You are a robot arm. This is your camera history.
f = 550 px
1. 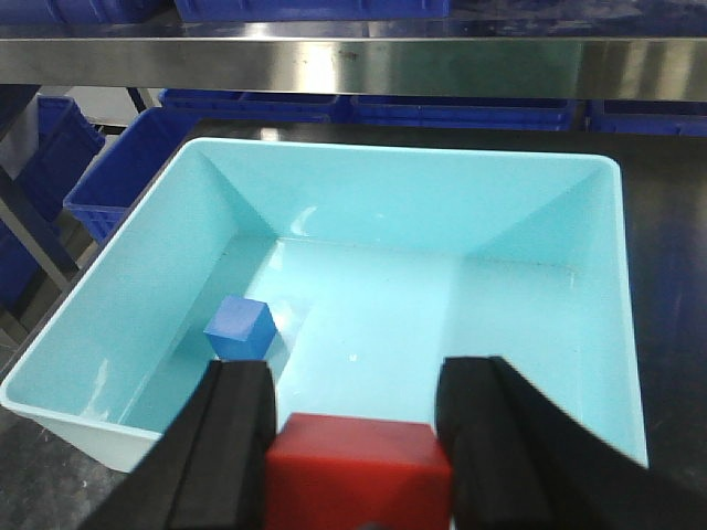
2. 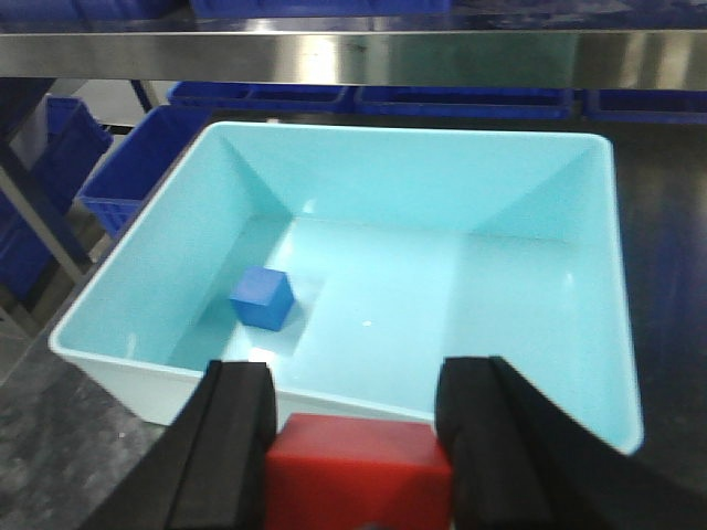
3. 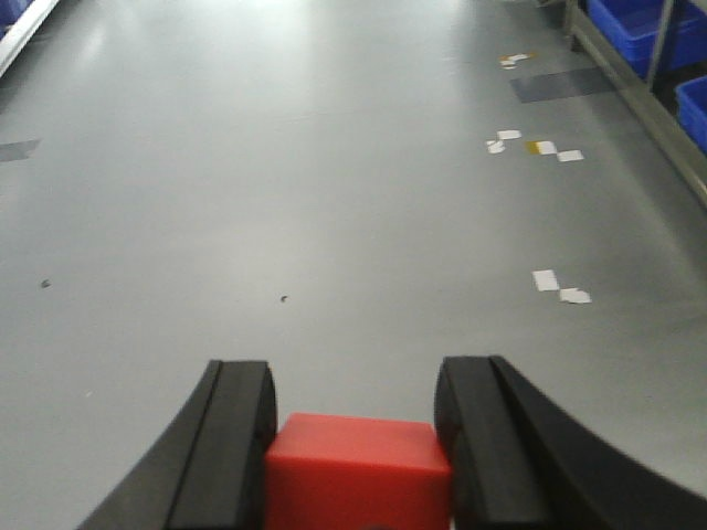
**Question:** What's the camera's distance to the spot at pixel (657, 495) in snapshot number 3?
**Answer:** 7.7 cm

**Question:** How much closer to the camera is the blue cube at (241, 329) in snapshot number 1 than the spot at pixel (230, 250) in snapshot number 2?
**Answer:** 12.2 cm

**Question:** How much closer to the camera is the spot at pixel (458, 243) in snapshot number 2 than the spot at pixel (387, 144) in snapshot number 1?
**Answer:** 10.4 cm

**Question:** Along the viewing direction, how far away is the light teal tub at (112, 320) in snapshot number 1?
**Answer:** 36.7 cm

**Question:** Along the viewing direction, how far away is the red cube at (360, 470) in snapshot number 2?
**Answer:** 9.4 cm

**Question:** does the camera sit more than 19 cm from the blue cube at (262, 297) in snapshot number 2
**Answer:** yes

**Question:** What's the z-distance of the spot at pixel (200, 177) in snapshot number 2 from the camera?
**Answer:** 45.5 cm

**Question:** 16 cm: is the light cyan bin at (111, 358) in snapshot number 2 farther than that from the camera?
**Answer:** yes

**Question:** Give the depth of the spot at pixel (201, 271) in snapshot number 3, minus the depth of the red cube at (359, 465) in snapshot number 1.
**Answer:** 146.6 cm

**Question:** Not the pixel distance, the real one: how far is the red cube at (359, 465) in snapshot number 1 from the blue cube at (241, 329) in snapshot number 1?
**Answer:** 29.8 cm

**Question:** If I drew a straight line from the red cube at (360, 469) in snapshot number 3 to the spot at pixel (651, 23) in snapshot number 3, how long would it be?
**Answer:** 210.3 cm

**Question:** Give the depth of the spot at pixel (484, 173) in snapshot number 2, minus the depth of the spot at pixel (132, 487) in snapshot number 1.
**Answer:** 35.5 cm

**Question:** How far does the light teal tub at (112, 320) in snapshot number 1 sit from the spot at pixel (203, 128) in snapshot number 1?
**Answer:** 32.4 cm

